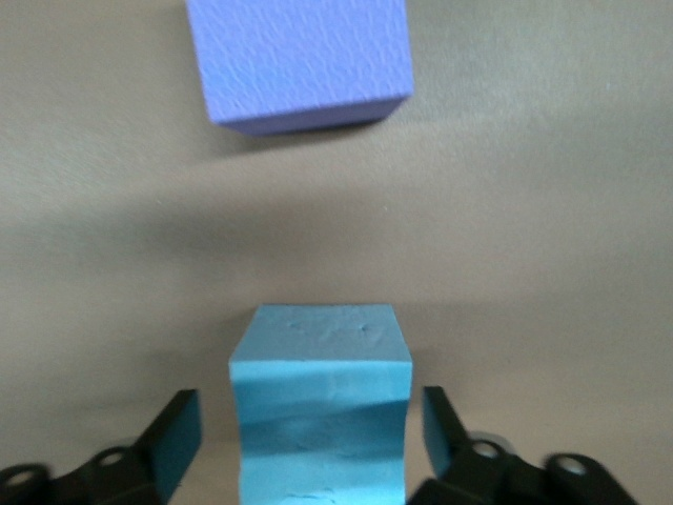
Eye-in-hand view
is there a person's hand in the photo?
no, there isn't
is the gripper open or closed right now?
it's open
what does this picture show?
a black two-fingered gripper is positioned around a light blue block on a plain greyish-beige surface, with a purplish-blue block further up.
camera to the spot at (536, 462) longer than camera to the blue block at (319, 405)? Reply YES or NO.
YES.
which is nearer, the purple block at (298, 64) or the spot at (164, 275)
The purple block at (298, 64) is closer to the camera.
